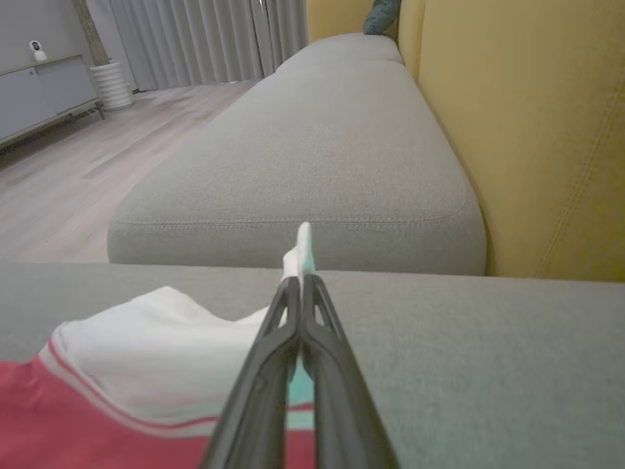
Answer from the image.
Question: Of the point at (440,346) and the point at (45,50), which one is farther from the camera?
Answer: point at (45,50)

Question: What is the depth value of the point at (427,302), in inches?
Answer: 9.0

Question: How far is it from the point at (8,182) over to the point at (427,302), in inches?
Answer: 90.5

Question: How much distance lies between the point at (440,346) and the point at (45,50), point to point, in inches?
Answer: 137.6

Question: The point at (562,174) and the point at (8,182): which of them is farther from the lens?
Answer: point at (8,182)

Question: Distance of the point at (355,242) from the lens, in inches?
Answer: 15.7

Question: Distance from camera to the point at (58,237): does it exceed 34 inches? (yes/no)
Answer: yes

Question: What's the distance between the point at (58,237) and the point at (355,242), in inches?
Answer: 47.7

